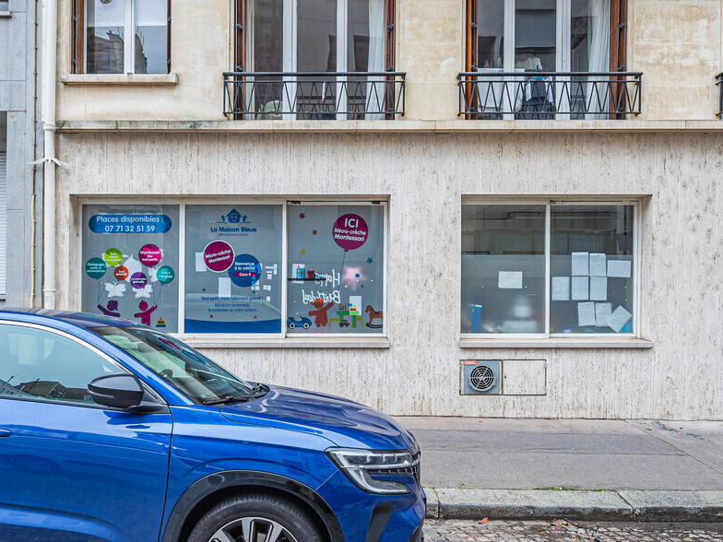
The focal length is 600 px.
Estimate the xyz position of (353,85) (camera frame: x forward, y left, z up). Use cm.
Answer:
(850, 11, 261)

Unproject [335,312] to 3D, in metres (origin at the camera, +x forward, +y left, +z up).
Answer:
(8.59, 0.37, -0.58)

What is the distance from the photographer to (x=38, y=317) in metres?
3.73

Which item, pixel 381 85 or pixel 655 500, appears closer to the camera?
pixel 655 500

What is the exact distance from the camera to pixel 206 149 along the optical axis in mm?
8216

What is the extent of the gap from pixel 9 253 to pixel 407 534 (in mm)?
7132

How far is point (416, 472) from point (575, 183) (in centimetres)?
567

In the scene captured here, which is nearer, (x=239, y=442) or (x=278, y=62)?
(x=239, y=442)

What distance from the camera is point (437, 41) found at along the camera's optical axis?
8259mm

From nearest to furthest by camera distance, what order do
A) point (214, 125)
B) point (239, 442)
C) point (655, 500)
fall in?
point (239, 442), point (655, 500), point (214, 125)

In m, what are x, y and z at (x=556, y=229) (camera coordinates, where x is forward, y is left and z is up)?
(8.54, -2.76, 0.58)

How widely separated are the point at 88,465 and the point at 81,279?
19.2 ft

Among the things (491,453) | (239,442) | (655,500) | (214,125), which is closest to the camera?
(239,442)

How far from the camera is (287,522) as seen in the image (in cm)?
327

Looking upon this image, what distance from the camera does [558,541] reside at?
15.2 ft

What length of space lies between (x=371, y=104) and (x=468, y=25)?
171 cm

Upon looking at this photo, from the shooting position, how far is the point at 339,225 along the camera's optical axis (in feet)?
28.1

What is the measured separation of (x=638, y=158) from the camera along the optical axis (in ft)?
26.8

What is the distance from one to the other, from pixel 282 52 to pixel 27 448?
672 cm

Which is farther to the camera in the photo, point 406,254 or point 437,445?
point 406,254

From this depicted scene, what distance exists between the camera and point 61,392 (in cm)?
351

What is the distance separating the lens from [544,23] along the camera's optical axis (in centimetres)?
859

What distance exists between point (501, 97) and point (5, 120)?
6998 millimetres
